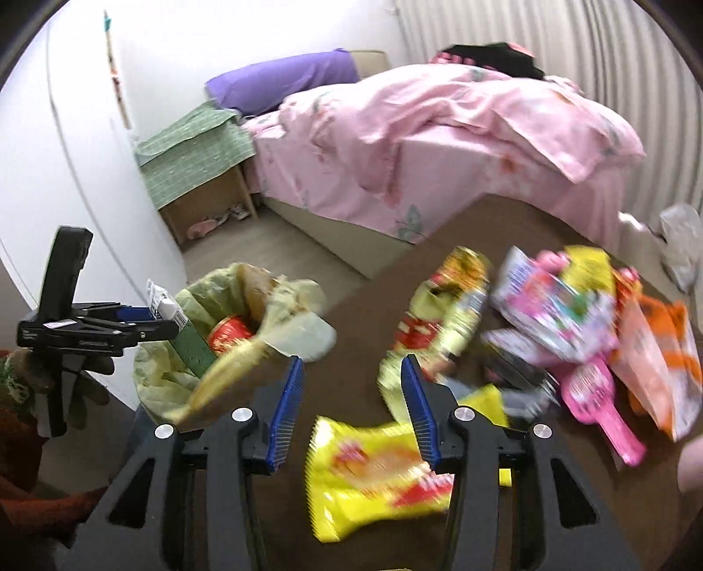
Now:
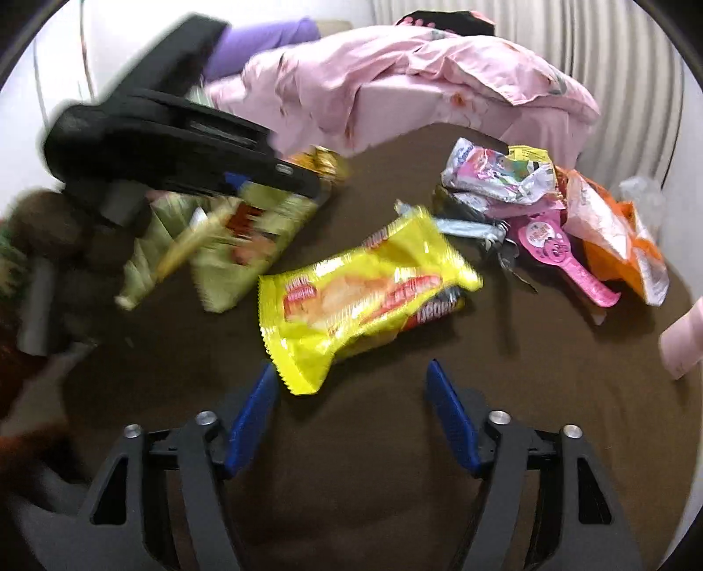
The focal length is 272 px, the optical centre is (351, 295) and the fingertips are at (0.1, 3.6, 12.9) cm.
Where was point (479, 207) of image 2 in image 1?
[527, 353]
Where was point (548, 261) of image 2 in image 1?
[587, 417]
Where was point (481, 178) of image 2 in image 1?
[536, 318]
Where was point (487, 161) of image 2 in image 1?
[543, 290]
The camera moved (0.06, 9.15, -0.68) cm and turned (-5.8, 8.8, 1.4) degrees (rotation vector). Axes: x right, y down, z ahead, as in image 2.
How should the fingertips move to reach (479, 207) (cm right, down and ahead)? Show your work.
Match in image 1: (527, 353)
Lens distortion: too large to triangulate
Estimated depth ≈ 18.9 cm
Right of the camera ≈ 10.0 cm
Down from the camera ≈ -6.9 cm
Offset = (right, down, depth) - fingertips = (10.0, -6.9, 18.9) - (0.1, 3.6, 12.9) = (9.9, -10.5, 6.0) cm
Is that point where the fingertips would close? no
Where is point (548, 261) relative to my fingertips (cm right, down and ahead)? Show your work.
Match in image 1: (587, 417)
Lens distortion: too large to triangulate
Estimated depth ≈ 15.9 cm
Right of the camera ≈ 14.4 cm
Down from the camera ≈ -2.5 cm
Offset = (right, down, depth) - fingertips = (14.4, -2.5, 15.9) - (0.1, 3.6, 12.9) = (14.3, -6.1, 3.0) cm
Is that point where the fingertips would close? no
